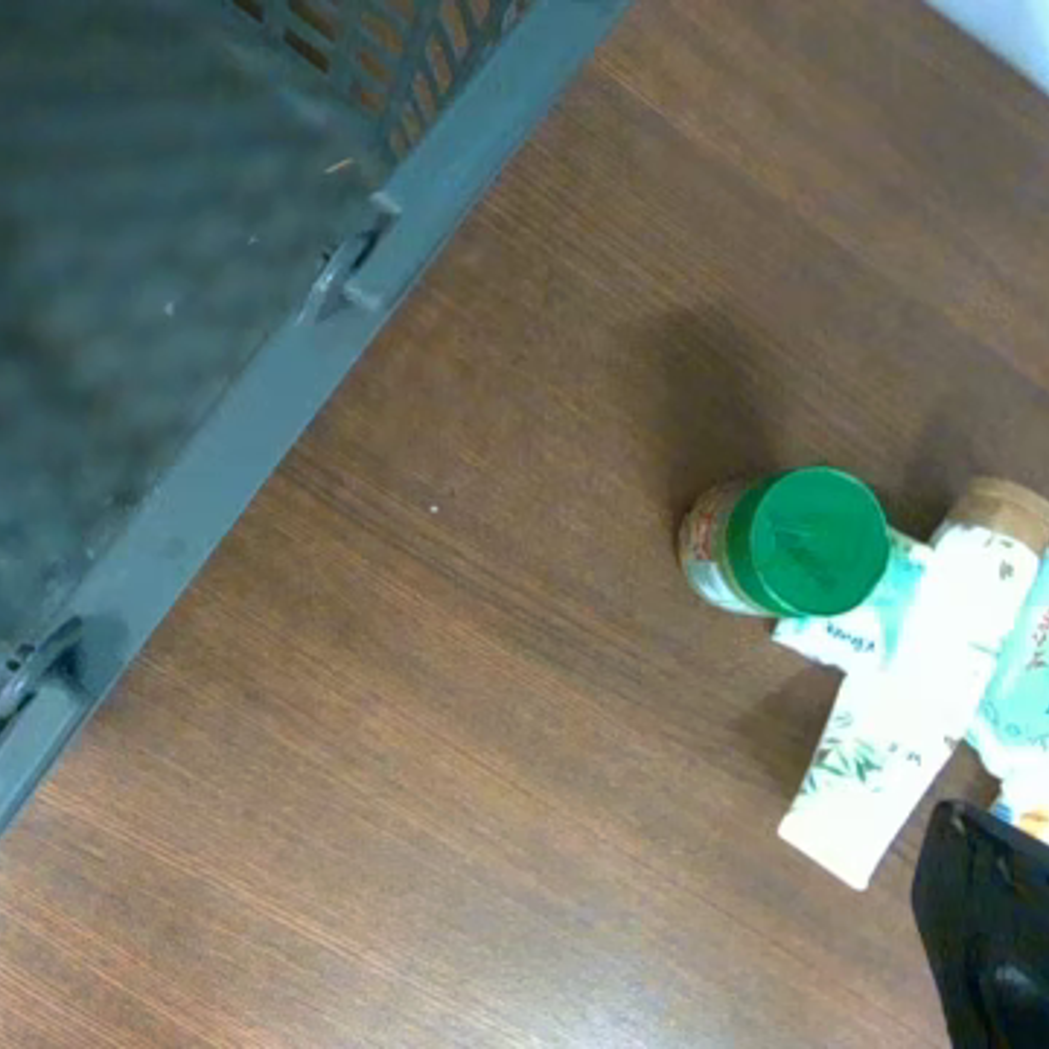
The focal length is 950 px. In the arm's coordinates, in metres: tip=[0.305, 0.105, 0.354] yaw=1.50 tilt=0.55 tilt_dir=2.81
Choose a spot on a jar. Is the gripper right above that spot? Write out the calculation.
Jar: at (782, 543)
Where the gripper would land: (334, 648)
Error right in the image ≈ 0.187 m
Error up in the image ≈ 0.050 m
Image right, in the arm's axes = (cos(yaw), sin(yaw)) = (cos(1.50), sin(1.50)) = (0.071, 0.997)
Image up, in the arm's axes = (-sin(yaw), cos(yaw)) = (-0.997, 0.071)
Move = error right * image right + error up * image up = 0.187 * (0.071, 0.997) + 0.050 * (-0.997, 0.071) = (-0.037, 0.190) m
New position = tip + move = (0.305, 0.105) + (-0.037, 0.190) = (0.268, 0.295) m
Length of the move = sqrt((-0.037)^2 + 0.190^2) = 0.194 m
Lined up (within 0.02 m)? 0.194 >= 0.02, so no
